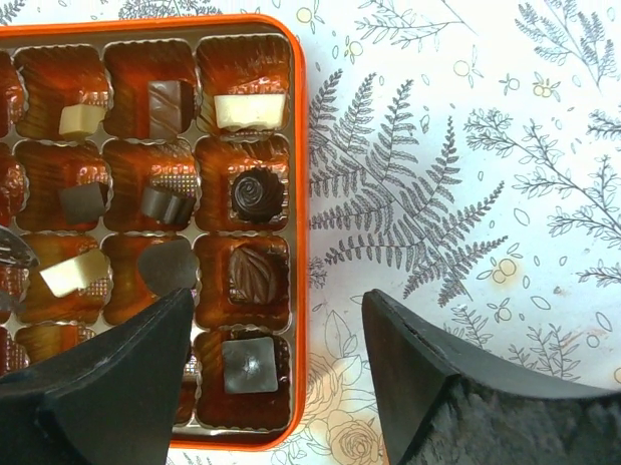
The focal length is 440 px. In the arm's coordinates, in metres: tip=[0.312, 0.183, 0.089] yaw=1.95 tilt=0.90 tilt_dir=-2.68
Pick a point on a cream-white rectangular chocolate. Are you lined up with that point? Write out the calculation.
Cream-white rectangular chocolate: at (244, 110)
Where the gripper would land if lowered vertically: (286, 290)
Gap right in the image ≈ -0.023 m
Gap up in the image ≈ 0.086 m
Image right, in the arm's axes = (cos(yaw), sin(yaw)) = (cos(1.95), sin(1.95)) = (-0.370, 0.929)
Image up, in the arm's axes = (-sin(yaw), cos(yaw)) = (-0.929, -0.370)
Move = gap right * image right + gap up * image up = -0.023 * (-0.370, 0.929) + 0.086 * (-0.929, -0.370) = (-0.071, -0.053) m
Target = tip + move = (0.312, 0.183) + (-0.071, -0.053) = (0.241, 0.130) m
Length of the move = sqrt((-0.071)^2 + (-0.053)^2) = 0.089 m
Lined up (within 0.02 m)? 0.089 >= 0.02, so no
